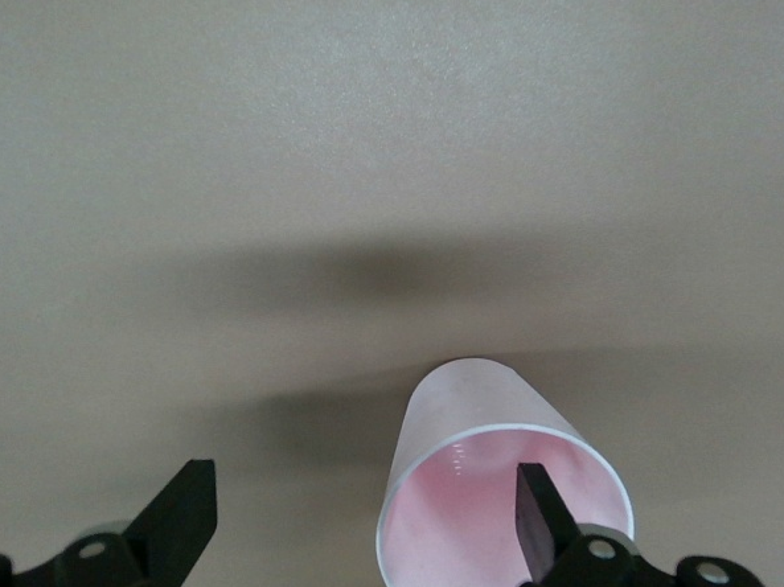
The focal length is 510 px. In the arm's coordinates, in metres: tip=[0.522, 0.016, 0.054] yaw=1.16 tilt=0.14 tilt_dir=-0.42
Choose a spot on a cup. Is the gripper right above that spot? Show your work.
Cup: pixel (477, 421)
Spot straight below the gripper: (377, 391)
Gap right in the image: about 0.033 m
Gap up in the image: about 0.023 m (measured parallel to the ground, though from here the point appears below the landing spot)
Image right, in the arm's axes = (cos(yaw), sin(yaw)) = (cos(1.16), sin(1.16)) = (0.399, 0.917)
Image up, in the arm's axes = (-sin(yaw), cos(yaw)) = (-0.917, 0.399)
Move = gap right * image right + gap up * image up = 0.033 * (0.399, 0.917) + 0.023 * (-0.917, 0.399) = (-0.008, 0.039) m
Target = tip + move = (0.522, 0.016) + (-0.008, 0.039) = (0.514, 0.055) m
Distance to move = sqrt((-0.008)^2 + 0.039^2) = 0.040 m
Lined up (within 0.02 m)? 0.040 >= 0.02, so no
